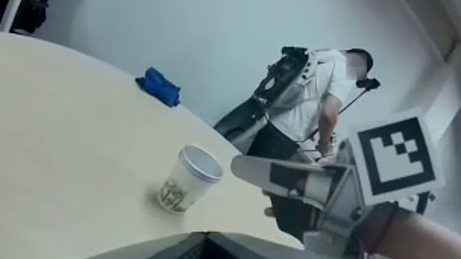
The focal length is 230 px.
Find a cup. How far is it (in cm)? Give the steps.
Location: (185, 180)
Edges: (173, 167), (202, 196)
Apparent size = sqrt((202 - 173)^2 + (196 - 167)^2) = 41 px
Physical size ≈ 5.9 cm
Depth = focal length * physical size / apparent size = 230 * 5.9 / 41 = 33.1 cm
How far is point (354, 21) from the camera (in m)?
1.68
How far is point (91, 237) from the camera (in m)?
0.22
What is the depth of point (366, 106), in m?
1.96
